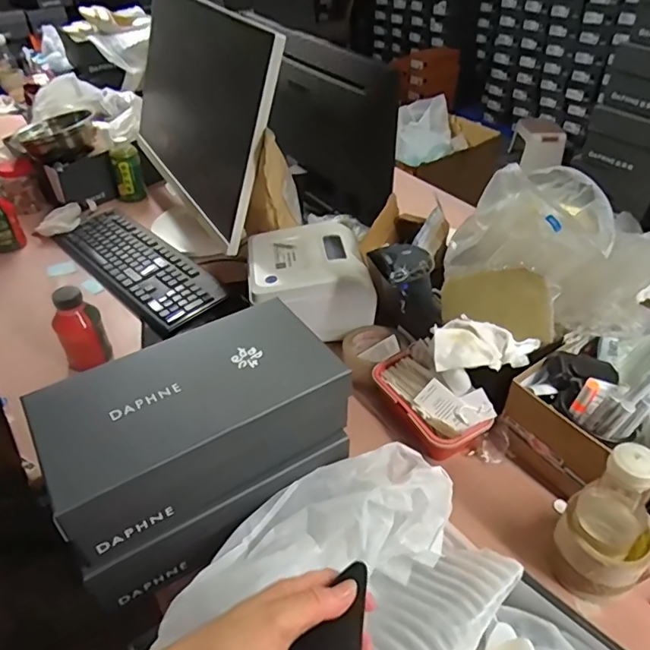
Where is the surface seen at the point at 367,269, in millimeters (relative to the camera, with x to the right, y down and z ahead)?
(67, -89, 829)

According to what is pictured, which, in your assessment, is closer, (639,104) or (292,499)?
(292,499)

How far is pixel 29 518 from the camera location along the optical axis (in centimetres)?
120.8

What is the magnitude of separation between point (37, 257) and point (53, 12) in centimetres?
178.2

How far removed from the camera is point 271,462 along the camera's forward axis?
22.11 inches

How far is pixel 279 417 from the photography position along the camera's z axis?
52.1 cm

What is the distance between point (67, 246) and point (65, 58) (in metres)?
0.76

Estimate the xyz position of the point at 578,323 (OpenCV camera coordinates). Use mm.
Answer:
(340, -2, 697)

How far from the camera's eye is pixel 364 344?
828 millimetres

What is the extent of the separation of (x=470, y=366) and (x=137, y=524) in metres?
0.42

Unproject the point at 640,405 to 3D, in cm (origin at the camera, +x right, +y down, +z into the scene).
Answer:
(34.2, 8.8, 56.5)

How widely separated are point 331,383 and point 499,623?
27.4 centimetres

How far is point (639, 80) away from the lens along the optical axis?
0.83m

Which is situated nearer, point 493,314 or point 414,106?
point 493,314

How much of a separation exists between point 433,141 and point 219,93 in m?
1.34

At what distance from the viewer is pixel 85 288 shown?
0.95 meters

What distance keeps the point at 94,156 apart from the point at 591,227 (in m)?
1.04

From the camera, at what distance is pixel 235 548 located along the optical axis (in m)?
0.52

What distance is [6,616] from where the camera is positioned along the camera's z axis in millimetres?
1135

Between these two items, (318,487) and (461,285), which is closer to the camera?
(318,487)

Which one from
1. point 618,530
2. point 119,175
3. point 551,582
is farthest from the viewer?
point 119,175

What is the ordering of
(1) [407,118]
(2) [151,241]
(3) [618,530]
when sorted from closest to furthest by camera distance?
(3) [618,530] → (2) [151,241] → (1) [407,118]

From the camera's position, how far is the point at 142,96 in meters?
1.23
